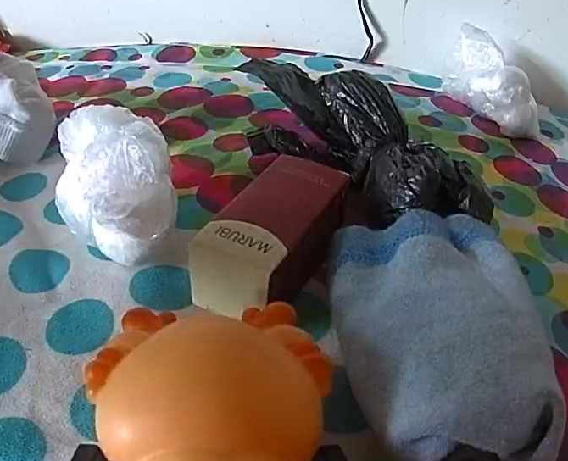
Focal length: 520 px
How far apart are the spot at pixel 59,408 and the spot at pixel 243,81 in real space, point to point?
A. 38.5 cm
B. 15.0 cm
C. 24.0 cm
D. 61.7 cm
C.
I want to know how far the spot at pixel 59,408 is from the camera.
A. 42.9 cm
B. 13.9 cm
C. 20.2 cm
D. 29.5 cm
B.
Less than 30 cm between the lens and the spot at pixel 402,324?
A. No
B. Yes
B.
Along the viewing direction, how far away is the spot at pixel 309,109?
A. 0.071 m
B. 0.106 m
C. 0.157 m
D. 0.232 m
D.
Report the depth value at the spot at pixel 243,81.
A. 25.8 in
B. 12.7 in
B.
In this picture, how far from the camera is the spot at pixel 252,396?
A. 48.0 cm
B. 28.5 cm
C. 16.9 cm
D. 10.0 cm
D.
